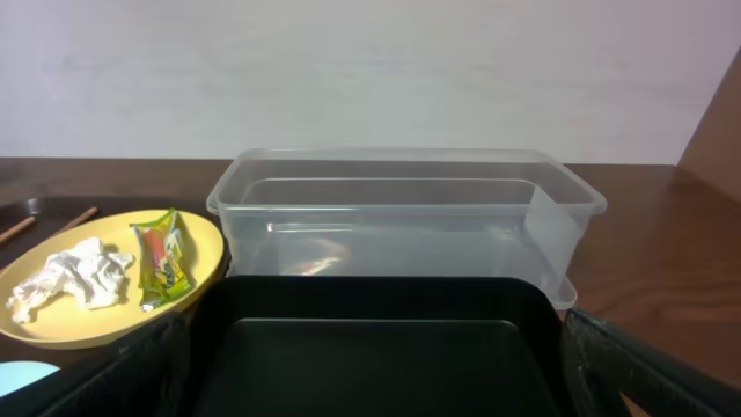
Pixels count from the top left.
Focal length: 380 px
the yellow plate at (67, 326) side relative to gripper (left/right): Left.
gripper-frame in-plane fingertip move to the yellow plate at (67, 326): Left: 9.6 inches, down: 5.6 inches.
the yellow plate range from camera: 11.9 inches.
